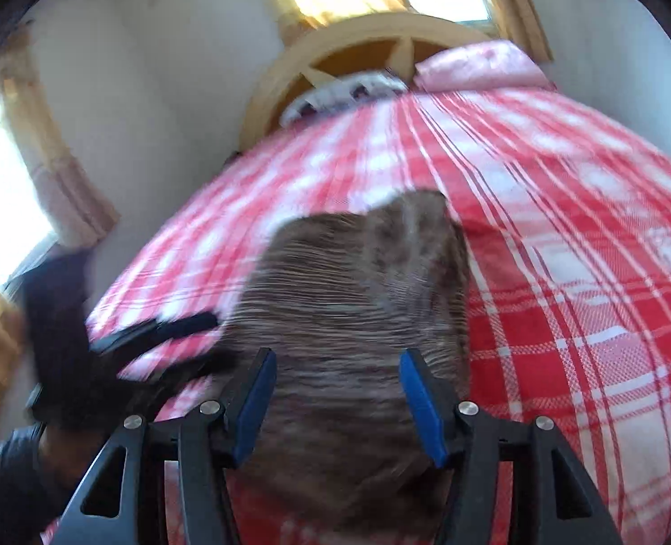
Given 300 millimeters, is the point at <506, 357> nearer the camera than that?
yes
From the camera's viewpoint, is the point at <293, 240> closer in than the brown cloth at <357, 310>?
no
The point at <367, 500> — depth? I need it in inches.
4.1 inches
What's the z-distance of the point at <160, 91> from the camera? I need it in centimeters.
153.7 centimeters
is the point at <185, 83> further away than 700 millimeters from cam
yes
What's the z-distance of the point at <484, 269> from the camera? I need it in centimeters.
20.2 centimeters
